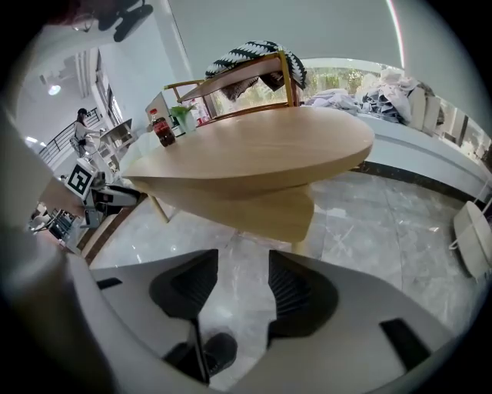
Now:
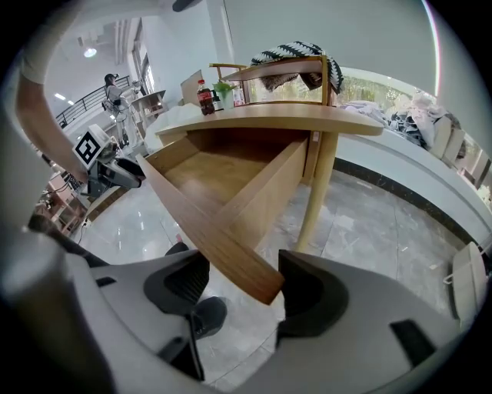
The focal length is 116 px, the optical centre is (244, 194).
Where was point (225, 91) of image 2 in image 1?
[183, 115]
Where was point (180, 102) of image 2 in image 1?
[148, 128]
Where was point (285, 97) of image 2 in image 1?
[251, 102]
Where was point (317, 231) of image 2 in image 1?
[310, 241]
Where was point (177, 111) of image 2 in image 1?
[147, 138]
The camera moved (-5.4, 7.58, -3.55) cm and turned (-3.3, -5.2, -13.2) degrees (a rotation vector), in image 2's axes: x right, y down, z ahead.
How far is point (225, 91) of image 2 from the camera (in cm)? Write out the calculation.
In image 1: (183, 115)
Lens distortion: too large to triangulate
Depth by eye ≈ 48.4 cm
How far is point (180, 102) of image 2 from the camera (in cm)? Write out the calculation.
In image 1: (148, 128)
Lens distortion: too large to triangulate
Depth by eye ≈ 153.3 cm
